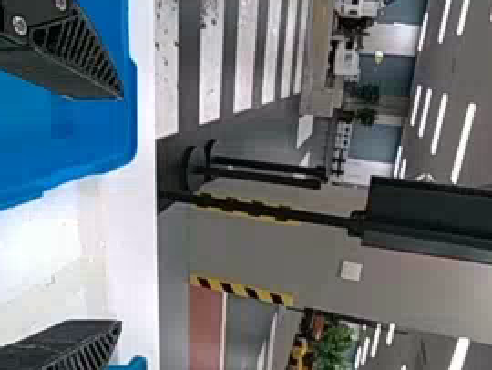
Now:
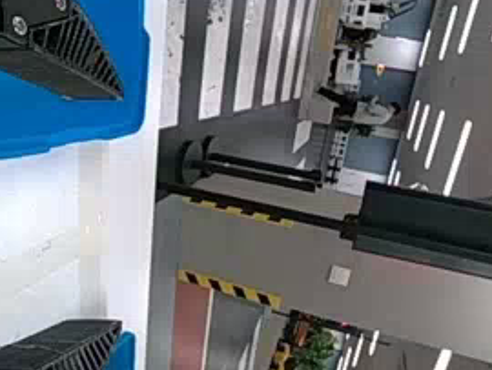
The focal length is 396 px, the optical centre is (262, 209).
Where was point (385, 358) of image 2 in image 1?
[403, 347]
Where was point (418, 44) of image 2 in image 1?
[416, 28]
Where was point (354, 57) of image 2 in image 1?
[352, 47]
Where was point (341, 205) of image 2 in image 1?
[348, 201]
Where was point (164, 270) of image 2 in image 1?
[173, 278]
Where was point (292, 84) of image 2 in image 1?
[291, 80]
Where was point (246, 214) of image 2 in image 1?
[254, 215]
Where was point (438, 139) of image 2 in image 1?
[442, 123]
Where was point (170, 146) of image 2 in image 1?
[172, 154]
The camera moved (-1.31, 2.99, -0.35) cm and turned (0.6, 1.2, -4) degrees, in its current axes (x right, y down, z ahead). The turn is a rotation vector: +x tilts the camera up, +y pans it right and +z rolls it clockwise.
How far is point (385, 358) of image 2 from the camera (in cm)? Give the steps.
In image 1: (403, 347)
Lens distortion: small
With the camera's turn undone = (403, 347) rotated by (-0.6, -1.2, 4) degrees = (384, 360)
Shift in y = 360 - 358 = 2 px, too small to triangulate
Estimated depth ≈ 711.0 cm
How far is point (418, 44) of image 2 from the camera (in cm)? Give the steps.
In image 1: (416, 28)
Lens distortion: small
With the camera's turn undone = (416, 28) rotated by (-0.6, -1.2, 4) degrees = (418, 45)
Shift in y = 45 - 44 = 1 px, too small to triangulate
Estimated depth ≈ 934.8 cm
